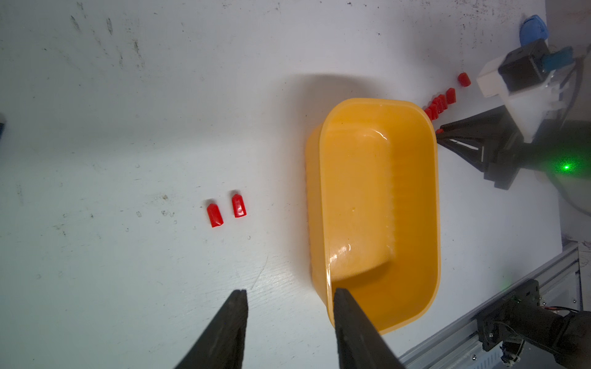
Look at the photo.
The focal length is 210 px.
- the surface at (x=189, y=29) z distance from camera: 21.9cm
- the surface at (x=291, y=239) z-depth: 26.4cm
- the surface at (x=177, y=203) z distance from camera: 21.9cm
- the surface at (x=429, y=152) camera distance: 26.7cm
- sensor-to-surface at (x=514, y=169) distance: 25.0cm
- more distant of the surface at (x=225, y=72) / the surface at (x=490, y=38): The surface at (x=490, y=38)
